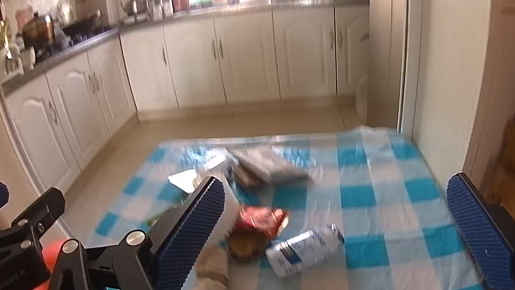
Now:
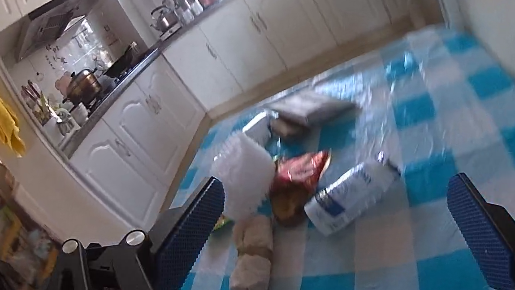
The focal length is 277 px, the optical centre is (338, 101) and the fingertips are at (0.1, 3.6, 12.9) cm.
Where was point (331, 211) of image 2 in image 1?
[290, 260]
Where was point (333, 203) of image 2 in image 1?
[294, 254]
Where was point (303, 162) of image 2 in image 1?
[264, 214]
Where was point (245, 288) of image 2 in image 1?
out of view
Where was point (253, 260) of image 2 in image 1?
[215, 284]
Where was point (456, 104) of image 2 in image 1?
[393, 201]
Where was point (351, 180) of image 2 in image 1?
[309, 240]
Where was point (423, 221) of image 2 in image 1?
[357, 280]
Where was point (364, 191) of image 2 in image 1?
[318, 250]
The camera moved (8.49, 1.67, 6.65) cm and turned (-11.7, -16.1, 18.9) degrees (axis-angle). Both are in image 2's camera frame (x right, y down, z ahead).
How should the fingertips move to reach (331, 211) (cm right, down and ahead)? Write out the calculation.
Match in image 1: (290, 260)
Lens distortion: large, but it mostly cancels out here
Without the rotation = (290, 260) rotated by (11.7, 16.1, -18.9) degrees = (409, 188)
Shift in x = 409 − 331 = 78 px
Pixels from centre = 409 − 338 = 71 px
Depth = (focal length × move right − pixels from centre × move ahead) ÷ shift = (277 × 8.49 − 71 × 6.65) ÷ 78 = (2351.73 − 472.15) ÷ 78 = 1879.58 ÷ 78 = 24.1 cm
Right of the camera ≈ -0.6 cm
Down from the camera ≈ 10.2 cm
From the fingertips = (right, down, depth) − fingertips = (-0.6, 10.2, 24.1) − (0.1, 3.6, 12.9) = (-0.7, 6.6, 11.2) cm
Between the fingers? no
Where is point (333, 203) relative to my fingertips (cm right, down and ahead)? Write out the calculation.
Match in image 1: (294, 254)
Lens distortion: large, but it mostly cancels out here
Without the rotation = (294, 254) rotated by (11.7, 16.1, -18.9) degrees = (411, 183)
Shift in x = 411 − 333 = 78 px
Pixels from centre = 411 − 338 = 73 px
Depth = (focal length × move right − pixels from centre × move ahead) ÷ shift = (277 × 8.49 − 73 × 6.65) ÷ 78 = (2351.73 − 485.45) ÷ 78 = 1866.28 ÷ 78 = 23.9 cm
Right of the camera ≈ -0.4 cm
Down from the camera ≈ 9.2 cm
From the fingertips = (right, down, depth) − fingertips = (-0.4, 9.2, 23.9) − (0.1, 3.6, 12.9) = (-0.5, 5.6, 11.0) cm
Between the fingers? no
